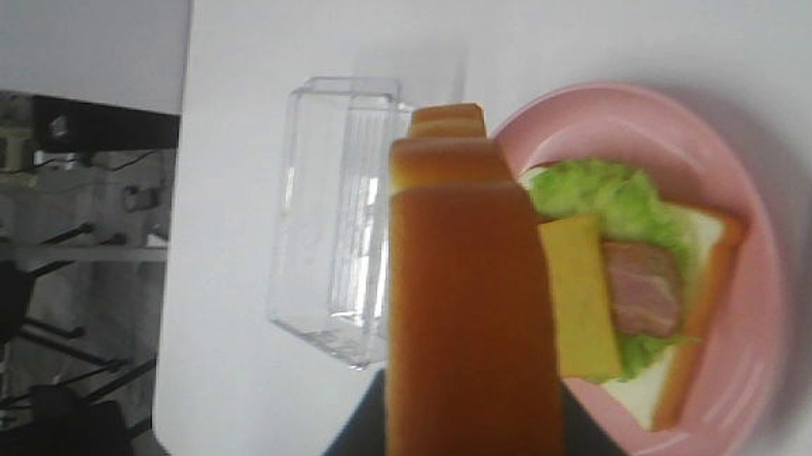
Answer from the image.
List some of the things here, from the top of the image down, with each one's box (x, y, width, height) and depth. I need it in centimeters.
clear plastic container: [269, 77, 142, 292], 57.0 cm
green lettuce: [529, 159, 166, 221], 33.3 cm
bread slice: [602, 207, 142, 224], 32.4 cm
yellow cheese slice: [539, 213, 83, 168], 34.0 cm
meat slice: [602, 241, 81, 95], 32.0 cm

